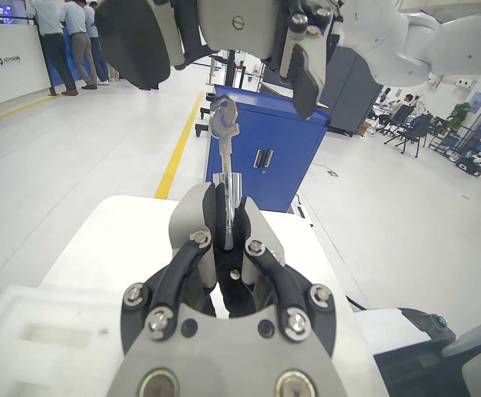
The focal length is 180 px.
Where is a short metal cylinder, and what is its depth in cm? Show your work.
Pixel: (231, 179)
Opposite edges: (227, 172), (229, 250)
Apparent span = sqrt((229 - 227)**2 + (250 - 172)**2) = 78 px
Real span ~ 4.8 cm
Distance from the camera = focal length * real span / apparent span = 180 * 4.8 / 78 = 11.1 cm
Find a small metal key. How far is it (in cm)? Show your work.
Pixel: (223, 126)
Opposite edges: (211, 133), (238, 133)
Apparent span = 238 - 211 = 27 px
Real span ~ 1.7 cm
Distance from the camera = focal length * real span / apparent span = 180 * 1.7 / 27 = 11.3 cm
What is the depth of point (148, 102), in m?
3.422
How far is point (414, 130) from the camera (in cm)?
378.2
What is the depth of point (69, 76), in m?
2.940
